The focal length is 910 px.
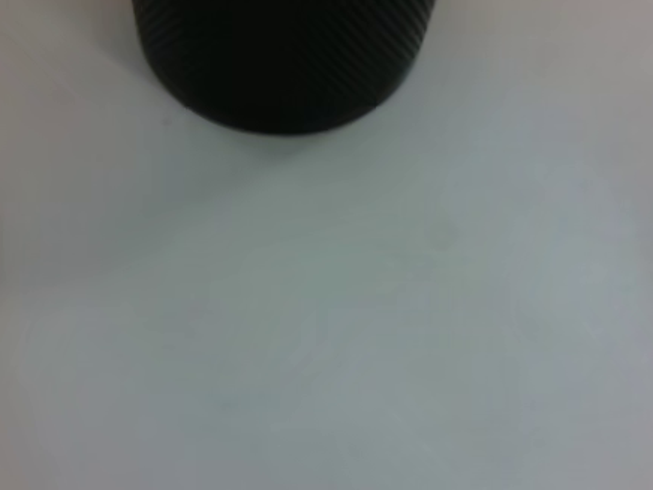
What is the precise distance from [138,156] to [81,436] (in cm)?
7.3

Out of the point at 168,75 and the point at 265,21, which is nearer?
the point at 265,21

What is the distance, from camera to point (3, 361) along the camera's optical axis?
21.1 centimetres

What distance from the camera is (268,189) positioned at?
0.234 metres

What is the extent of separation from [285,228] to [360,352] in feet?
0.122

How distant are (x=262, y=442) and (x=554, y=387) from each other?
7.1 centimetres

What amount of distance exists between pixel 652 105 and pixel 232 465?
147 millimetres

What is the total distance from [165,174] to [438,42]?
0.084 meters

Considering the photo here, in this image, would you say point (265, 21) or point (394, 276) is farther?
point (394, 276)

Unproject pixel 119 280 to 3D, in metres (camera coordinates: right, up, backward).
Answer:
(-0.051, -0.009, -0.221)

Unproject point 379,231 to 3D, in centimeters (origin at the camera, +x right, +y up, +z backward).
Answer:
(1.3, 0.3, -23.2)

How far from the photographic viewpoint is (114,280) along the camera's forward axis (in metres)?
0.221

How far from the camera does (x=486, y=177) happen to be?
0.790ft

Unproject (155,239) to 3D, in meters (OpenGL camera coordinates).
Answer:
(-0.043, 0.002, -0.226)

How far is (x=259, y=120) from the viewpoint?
0.767 feet

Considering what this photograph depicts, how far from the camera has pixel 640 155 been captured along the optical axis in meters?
0.247

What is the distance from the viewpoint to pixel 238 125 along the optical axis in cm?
23.7

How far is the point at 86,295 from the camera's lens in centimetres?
21.9

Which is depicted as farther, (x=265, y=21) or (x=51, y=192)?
(x=51, y=192)

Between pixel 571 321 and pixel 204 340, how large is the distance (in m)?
0.090

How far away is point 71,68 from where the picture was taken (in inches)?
9.53
